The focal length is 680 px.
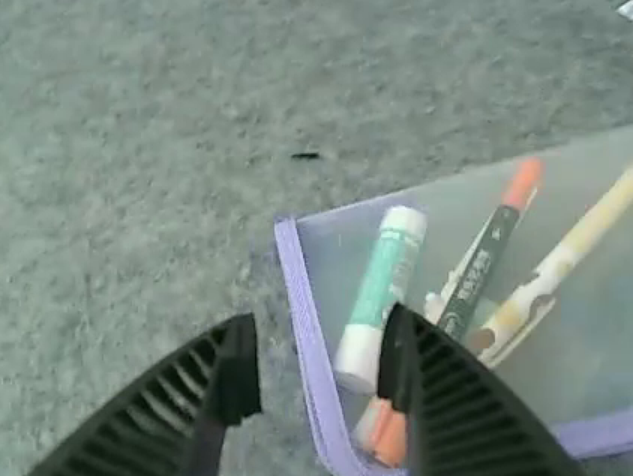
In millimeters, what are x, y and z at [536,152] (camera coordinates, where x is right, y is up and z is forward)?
(98, 38, 307)

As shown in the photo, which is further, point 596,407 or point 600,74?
point 600,74

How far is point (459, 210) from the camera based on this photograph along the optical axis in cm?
29.4

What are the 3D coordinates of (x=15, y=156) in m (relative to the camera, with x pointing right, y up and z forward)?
(-0.145, 0.039, 0.322)

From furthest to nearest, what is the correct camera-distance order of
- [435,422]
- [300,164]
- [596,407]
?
[300,164], [596,407], [435,422]

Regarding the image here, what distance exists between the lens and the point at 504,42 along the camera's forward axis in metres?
0.34

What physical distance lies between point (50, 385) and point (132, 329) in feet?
0.12

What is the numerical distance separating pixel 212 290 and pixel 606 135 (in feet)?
0.62

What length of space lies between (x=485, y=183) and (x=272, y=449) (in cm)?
14.5

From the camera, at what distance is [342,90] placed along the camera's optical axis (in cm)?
33.0

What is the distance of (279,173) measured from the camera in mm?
309

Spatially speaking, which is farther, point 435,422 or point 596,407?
point 596,407

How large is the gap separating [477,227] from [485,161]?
35mm

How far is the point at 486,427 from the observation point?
0.10 metres

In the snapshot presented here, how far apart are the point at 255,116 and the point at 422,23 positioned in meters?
0.10

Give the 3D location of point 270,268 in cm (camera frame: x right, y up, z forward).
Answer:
(-2.0, -1.3, 28.7)

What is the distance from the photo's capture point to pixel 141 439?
0.324 feet

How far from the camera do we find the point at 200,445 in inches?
4.03

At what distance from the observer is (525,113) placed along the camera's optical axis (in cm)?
31.7

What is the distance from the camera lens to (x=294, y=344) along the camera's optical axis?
271mm

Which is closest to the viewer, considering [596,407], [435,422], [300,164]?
[435,422]

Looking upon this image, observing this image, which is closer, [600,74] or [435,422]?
[435,422]

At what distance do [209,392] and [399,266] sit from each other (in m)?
0.17
